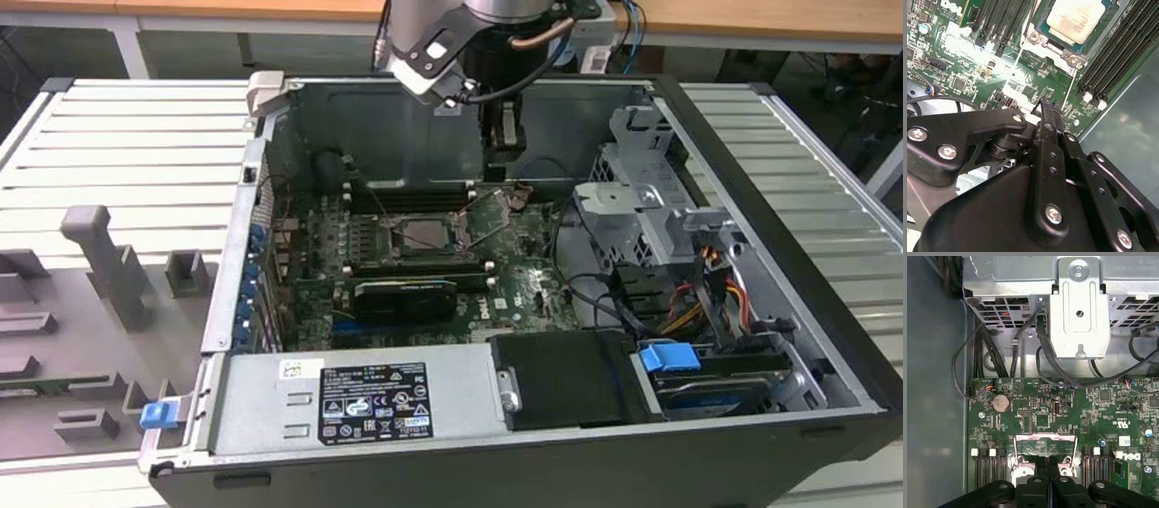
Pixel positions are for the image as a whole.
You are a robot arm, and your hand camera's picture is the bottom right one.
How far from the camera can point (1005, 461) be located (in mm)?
241

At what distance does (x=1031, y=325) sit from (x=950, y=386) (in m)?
0.108

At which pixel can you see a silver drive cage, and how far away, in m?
[1080, 308], 0.170 m

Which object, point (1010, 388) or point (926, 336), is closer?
point (926, 336)

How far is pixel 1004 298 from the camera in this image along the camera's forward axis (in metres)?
0.181

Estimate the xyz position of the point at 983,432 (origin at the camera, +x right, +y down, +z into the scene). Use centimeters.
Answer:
(-5.9, 6.0, 24.7)

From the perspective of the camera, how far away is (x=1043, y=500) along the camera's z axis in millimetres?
87

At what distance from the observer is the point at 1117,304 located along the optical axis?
0.193 metres

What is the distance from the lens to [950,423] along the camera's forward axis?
20.6cm

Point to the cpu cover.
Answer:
(1046, 440)

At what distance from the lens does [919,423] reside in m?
0.145

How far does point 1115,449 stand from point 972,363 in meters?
0.202

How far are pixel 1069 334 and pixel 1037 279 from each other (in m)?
0.054

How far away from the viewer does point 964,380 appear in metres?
0.243

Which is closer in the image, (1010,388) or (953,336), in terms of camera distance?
(953,336)

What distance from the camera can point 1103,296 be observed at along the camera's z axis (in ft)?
0.558

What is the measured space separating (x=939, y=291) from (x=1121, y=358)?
0.700 ft

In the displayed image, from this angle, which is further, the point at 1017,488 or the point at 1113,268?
the point at 1113,268

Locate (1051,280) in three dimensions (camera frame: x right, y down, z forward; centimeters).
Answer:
(1.5, -8.4, 17.3)
